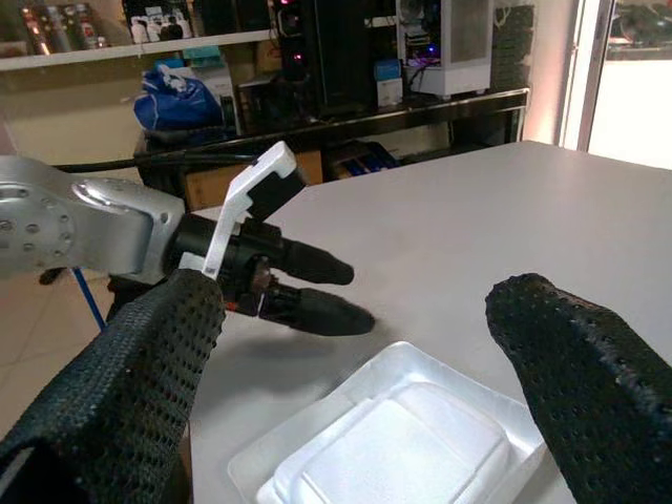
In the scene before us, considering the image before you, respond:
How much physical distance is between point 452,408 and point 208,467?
0.15 metres

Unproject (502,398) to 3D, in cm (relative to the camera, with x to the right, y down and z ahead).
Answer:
(9.5, 8.6, 23.7)

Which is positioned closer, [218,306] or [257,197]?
[218,306]

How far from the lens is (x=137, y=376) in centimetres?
6.4

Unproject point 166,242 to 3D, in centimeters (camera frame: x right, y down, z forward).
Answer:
(-10.2, -0.3, 25.3)

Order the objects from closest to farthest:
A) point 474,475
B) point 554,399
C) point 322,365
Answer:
1. point 554,399
2. point 474,475
3. point 322,365

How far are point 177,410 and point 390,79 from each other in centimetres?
136.4

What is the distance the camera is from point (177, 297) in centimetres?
7.9

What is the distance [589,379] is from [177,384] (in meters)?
0.07

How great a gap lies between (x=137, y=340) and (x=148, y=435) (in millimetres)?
15

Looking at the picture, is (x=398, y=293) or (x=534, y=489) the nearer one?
(x=534, y=489)

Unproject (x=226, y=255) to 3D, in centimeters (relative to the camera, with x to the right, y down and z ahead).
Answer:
(-6.7, 0.5, 25.7)

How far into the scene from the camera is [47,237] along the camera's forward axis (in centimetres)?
21.9

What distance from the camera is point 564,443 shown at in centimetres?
7.3

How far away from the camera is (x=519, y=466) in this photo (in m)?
0.21

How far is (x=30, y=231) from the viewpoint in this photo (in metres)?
0.21

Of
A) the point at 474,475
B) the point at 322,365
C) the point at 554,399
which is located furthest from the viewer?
the point at 322,365

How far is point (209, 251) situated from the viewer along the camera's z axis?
0.830ft

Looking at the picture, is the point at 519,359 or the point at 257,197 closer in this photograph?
the point at 519,359

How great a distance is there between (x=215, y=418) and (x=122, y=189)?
0.517 feet

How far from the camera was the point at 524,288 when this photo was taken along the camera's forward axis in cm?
8.8

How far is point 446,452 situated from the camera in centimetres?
21.3

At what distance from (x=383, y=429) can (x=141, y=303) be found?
189mm
